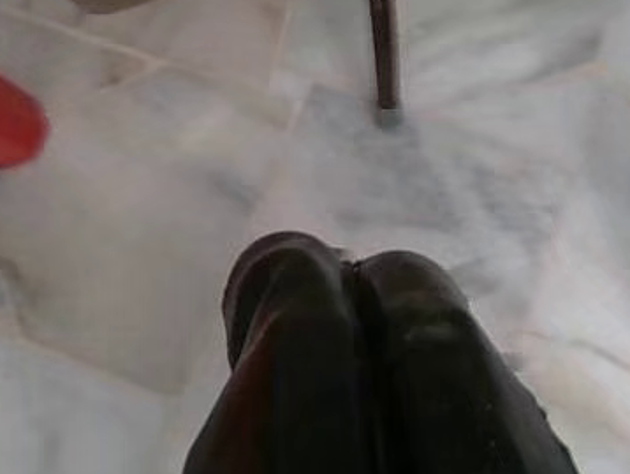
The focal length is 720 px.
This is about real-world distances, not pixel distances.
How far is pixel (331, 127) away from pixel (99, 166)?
24 centimeters
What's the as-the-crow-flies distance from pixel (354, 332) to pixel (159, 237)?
64 centimeters
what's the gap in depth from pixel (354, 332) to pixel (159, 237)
62 centimeters
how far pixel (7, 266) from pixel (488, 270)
47 centimeters
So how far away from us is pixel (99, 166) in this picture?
71 centimeters
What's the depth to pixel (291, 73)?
70 centimeters
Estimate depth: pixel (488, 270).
65 centimeters
